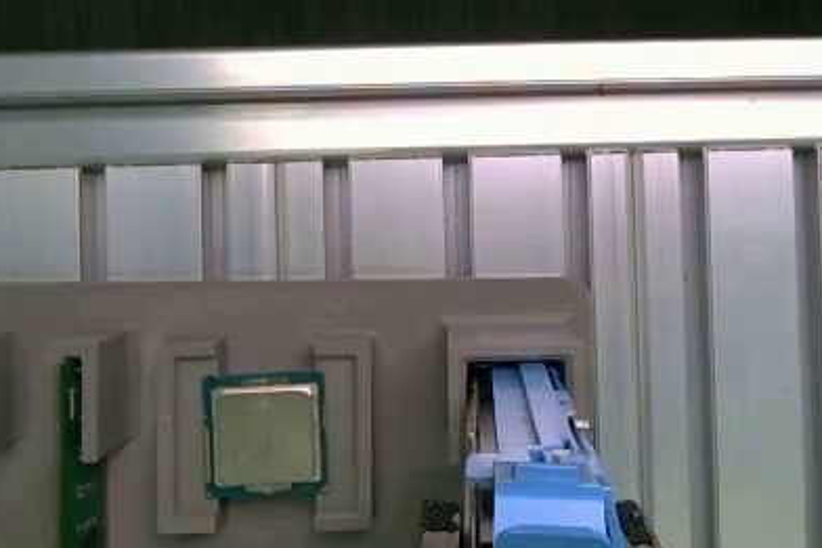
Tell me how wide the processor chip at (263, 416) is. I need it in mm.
Best guess: 35 mm.
